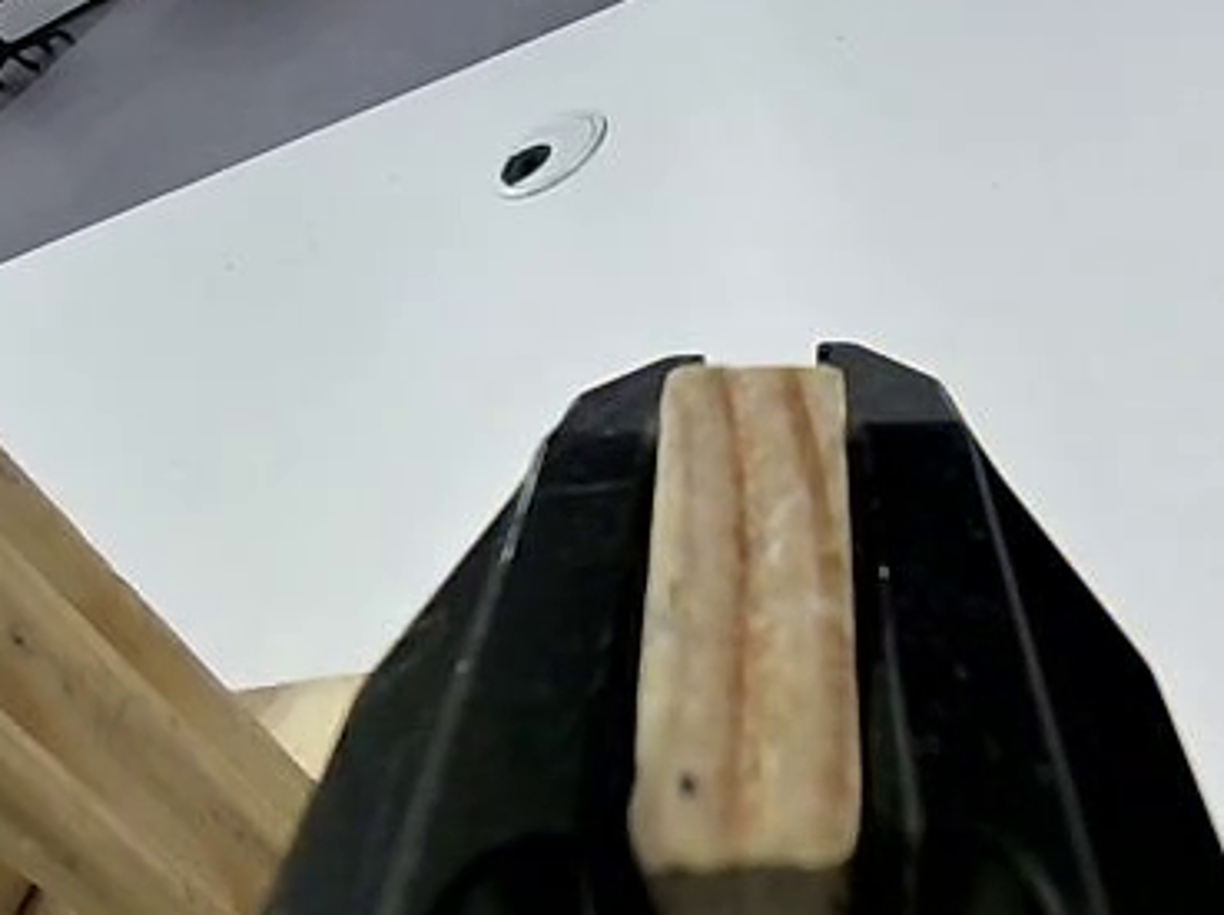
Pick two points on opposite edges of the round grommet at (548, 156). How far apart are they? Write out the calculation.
Actual size ≈ 5.6 cm
Endpoints: (503, 190), (601, 117)
Apparent size = √((601 − 503)² + (190 − 117)²) = 122 px
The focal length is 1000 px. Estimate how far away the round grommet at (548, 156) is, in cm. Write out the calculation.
Distance = focal length × actual size / apparent size = 1000 × 5.6 / 122 = 45.9 cm
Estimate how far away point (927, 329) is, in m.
0.281
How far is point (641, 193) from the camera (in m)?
0.399
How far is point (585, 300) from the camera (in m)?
0.367
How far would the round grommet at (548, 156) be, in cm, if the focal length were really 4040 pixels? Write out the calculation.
Distance = focal length × actual size / apparent size = 4040 × 5.6 / 122 = 185.4 cm
